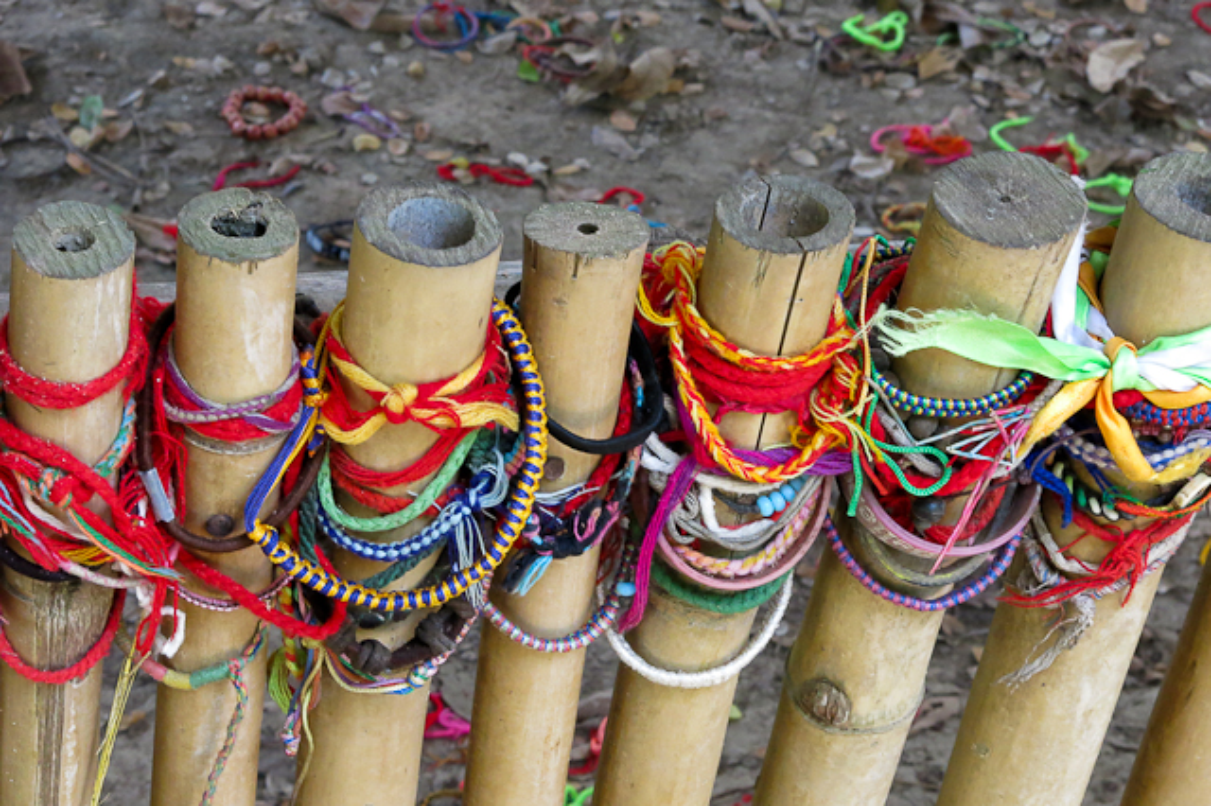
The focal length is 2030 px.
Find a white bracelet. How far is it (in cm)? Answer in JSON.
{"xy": [714, 672], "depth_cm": 78.3}
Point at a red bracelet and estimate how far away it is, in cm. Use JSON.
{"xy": [265, 97], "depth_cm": 183.0}
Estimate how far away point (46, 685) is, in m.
0.704
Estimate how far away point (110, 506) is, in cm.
64.5
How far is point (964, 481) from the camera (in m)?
0.718
